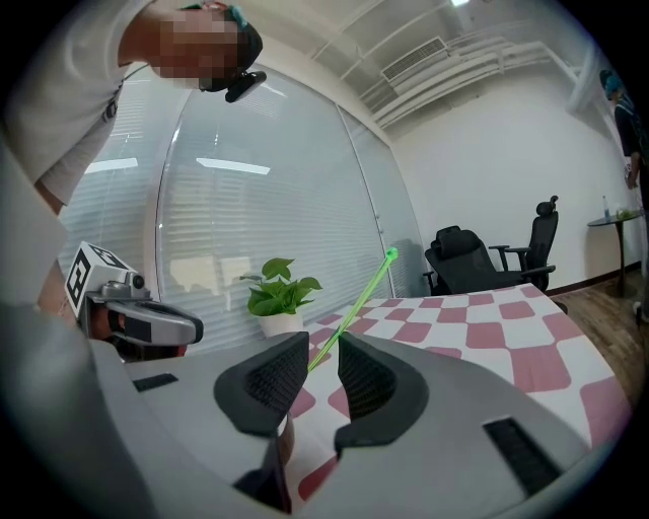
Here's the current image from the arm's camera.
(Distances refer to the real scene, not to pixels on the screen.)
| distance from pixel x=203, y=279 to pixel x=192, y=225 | 15 cm |
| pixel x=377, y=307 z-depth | 49 cm |
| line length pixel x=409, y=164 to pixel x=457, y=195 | 78 cm |
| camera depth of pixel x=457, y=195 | 142 cm |
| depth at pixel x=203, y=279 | 34 cm |
